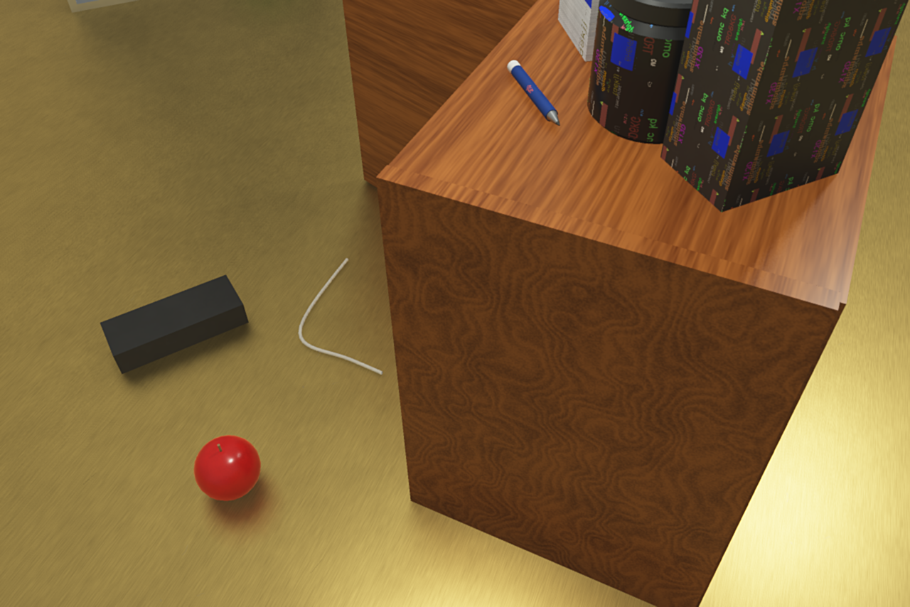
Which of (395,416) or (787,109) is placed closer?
(787,109)

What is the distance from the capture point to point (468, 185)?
504mm

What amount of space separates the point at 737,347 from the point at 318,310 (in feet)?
2.04

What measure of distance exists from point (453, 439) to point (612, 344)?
0.716 ft

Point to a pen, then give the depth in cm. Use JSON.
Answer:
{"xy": [533, 92], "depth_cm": 56.5}

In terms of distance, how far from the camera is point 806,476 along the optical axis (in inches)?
31.99

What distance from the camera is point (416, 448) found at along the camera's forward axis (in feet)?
2.37

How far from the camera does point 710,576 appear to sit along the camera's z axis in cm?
66.1

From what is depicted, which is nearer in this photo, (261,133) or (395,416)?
(395,416)

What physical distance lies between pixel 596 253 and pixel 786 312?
111 mm

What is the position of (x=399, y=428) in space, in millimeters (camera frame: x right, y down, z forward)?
(-61, 138, 862)

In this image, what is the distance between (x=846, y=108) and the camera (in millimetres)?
464

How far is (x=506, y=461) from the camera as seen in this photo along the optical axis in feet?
2.20

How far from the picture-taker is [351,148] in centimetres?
123.7

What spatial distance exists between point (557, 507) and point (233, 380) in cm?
42.6

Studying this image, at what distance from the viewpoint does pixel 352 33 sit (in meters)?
1.00

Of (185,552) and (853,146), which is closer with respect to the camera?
(853,146)

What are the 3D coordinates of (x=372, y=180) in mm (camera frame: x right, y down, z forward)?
(-122, -182, 1159)
